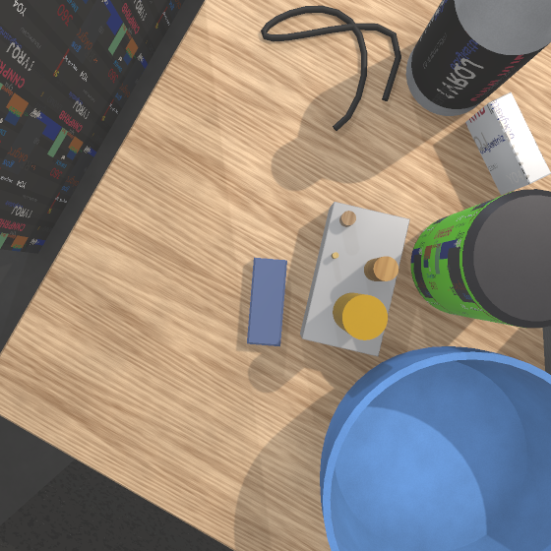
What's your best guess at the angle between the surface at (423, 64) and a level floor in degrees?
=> 90 degrees
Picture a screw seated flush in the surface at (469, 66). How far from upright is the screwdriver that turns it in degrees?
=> 90 degrees
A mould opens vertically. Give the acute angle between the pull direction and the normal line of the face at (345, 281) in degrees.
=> 0 degrees
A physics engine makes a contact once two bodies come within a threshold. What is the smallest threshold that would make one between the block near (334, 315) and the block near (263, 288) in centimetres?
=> 1.4 centimetres
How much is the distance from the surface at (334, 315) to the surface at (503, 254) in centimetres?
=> 11.2 centimetres
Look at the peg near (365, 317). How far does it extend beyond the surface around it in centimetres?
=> 4.8 centimetres
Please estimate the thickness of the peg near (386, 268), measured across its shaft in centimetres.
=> 1.5 centimetres
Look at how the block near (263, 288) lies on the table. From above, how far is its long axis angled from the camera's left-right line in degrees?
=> 85 degrees
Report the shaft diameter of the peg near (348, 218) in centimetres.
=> 1.0 centimetres
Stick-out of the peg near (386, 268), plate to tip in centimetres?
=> 3.3 centimetres
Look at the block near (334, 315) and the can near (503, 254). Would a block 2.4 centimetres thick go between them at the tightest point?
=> no
